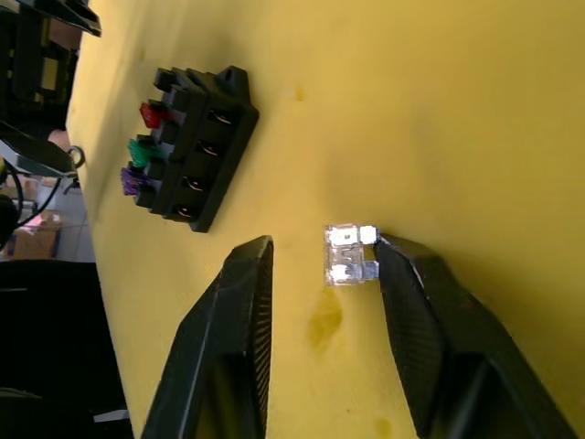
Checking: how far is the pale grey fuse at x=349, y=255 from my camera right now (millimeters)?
99 mm.
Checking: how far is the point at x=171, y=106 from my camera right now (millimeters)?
148 mm.
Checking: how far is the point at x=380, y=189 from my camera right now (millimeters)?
105 mm.
